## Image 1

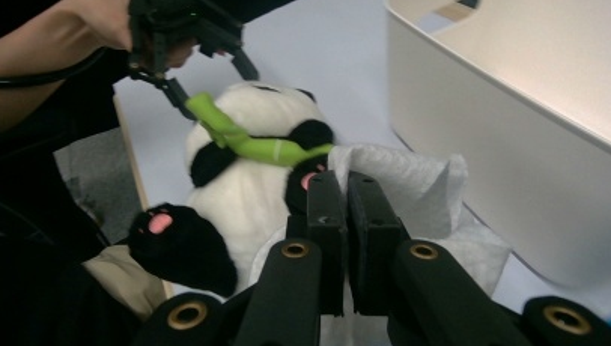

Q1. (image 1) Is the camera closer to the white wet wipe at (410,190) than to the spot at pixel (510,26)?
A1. yes

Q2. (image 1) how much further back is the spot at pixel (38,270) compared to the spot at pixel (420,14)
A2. around 5.6 cm

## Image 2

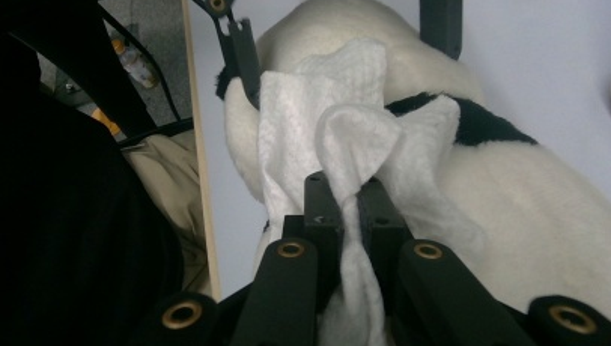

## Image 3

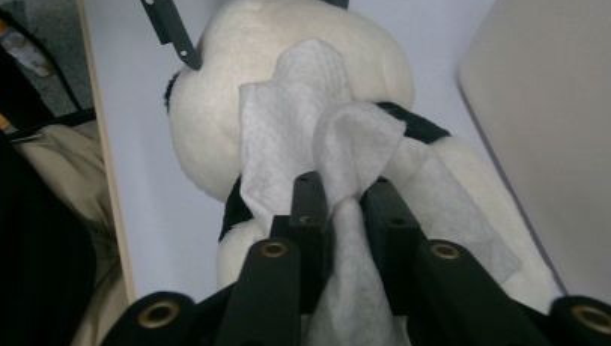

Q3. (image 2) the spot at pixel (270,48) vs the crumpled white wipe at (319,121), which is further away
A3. the spot at pixel (270,48)

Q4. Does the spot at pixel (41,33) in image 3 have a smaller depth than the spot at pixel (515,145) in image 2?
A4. no

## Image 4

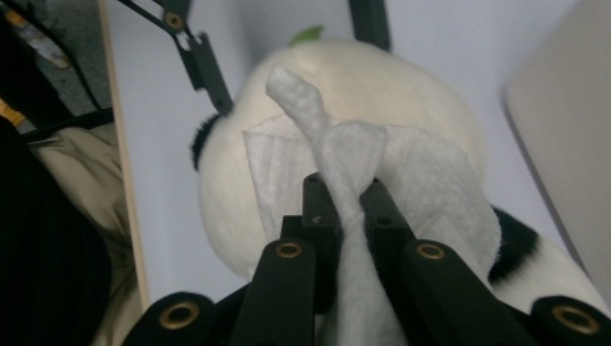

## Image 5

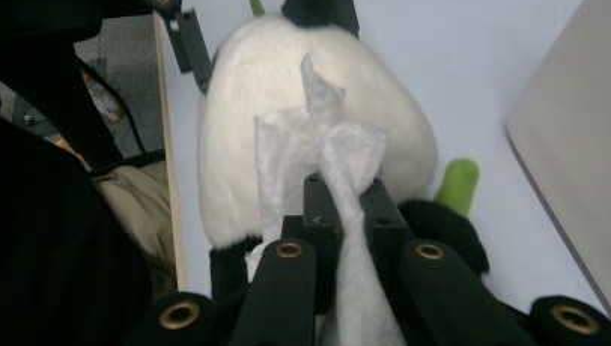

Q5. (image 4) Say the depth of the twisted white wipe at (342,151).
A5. around 10.4 cm

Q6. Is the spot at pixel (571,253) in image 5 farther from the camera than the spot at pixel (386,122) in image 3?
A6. yes

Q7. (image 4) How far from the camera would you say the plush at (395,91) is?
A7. around 13.7 cm

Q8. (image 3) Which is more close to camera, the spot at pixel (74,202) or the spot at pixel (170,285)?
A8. the spot at pixel (170,285)

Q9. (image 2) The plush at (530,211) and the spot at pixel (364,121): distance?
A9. around 5.7 cm

